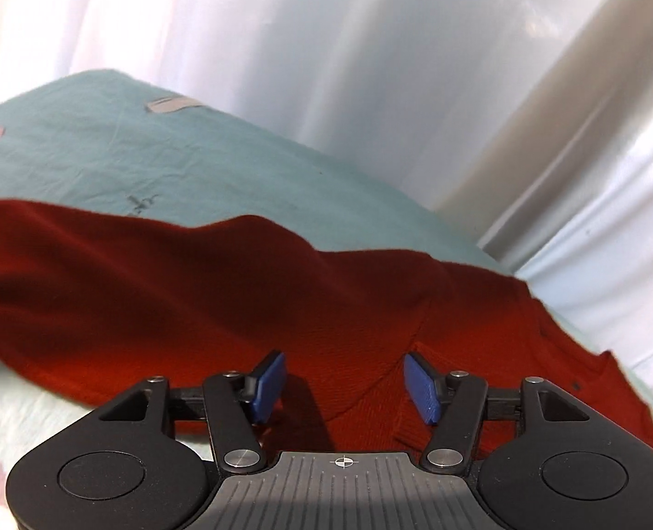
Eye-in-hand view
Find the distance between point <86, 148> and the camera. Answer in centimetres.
approx. 22.9cm
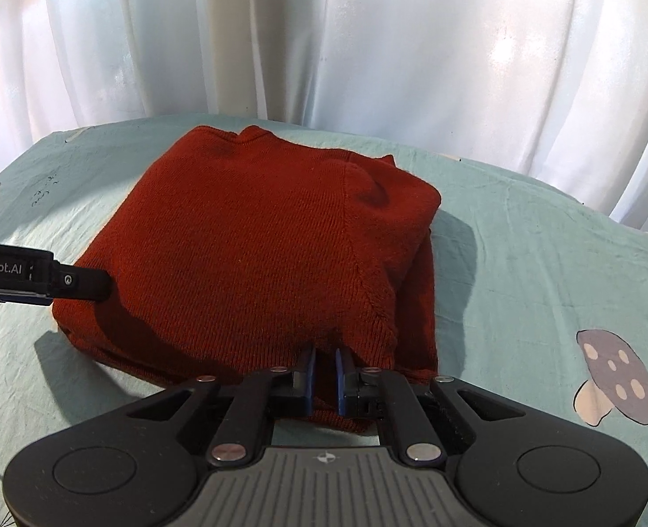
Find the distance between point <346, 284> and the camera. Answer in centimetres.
approx. 14.9cm
